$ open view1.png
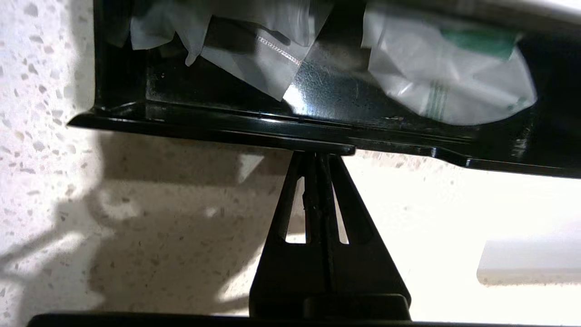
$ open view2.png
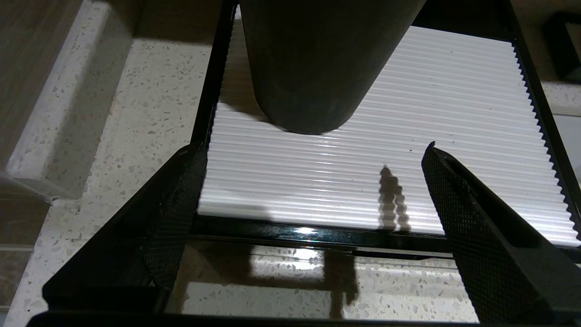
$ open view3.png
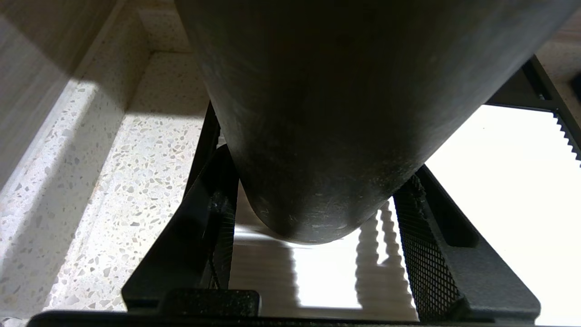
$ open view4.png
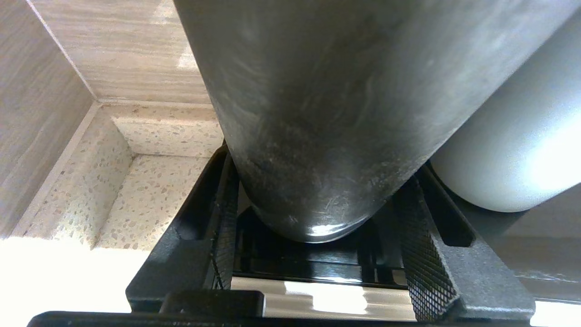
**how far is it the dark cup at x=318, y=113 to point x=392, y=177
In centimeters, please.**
3.5 cm

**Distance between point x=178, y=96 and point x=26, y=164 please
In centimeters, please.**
9.3 cm

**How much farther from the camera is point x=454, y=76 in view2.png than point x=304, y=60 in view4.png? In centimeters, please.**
14.3 cm

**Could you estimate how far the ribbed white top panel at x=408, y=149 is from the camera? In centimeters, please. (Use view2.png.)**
16.4 cm

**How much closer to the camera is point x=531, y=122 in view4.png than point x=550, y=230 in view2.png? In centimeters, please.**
5.3 cm

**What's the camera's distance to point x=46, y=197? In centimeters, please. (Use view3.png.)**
16.1 cm

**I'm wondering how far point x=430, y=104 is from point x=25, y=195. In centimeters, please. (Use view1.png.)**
19.2 cm

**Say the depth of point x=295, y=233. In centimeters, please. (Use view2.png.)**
13.5 cm

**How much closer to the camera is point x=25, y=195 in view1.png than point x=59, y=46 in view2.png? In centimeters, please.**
5.4 cm

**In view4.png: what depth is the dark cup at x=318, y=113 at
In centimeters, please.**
5.6 cm

